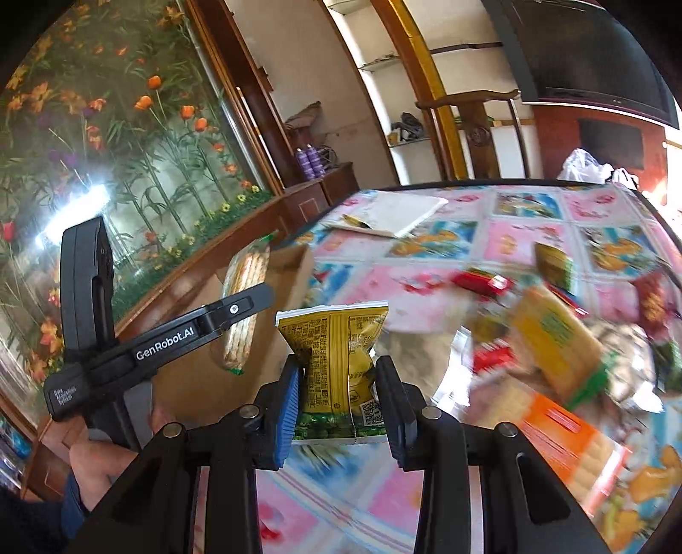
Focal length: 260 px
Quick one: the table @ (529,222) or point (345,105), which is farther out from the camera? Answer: point (345,105)
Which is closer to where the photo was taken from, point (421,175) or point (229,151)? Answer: point (229,151)
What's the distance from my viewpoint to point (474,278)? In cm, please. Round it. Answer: approx. 24 centimetres
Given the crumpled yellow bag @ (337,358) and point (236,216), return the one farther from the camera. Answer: point (236,216)
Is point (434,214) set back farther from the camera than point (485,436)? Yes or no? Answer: yes
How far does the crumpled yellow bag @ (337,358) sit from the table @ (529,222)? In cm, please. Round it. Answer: approx. 39 centimetres
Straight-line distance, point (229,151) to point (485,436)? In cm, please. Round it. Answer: approx. 156 centimetres
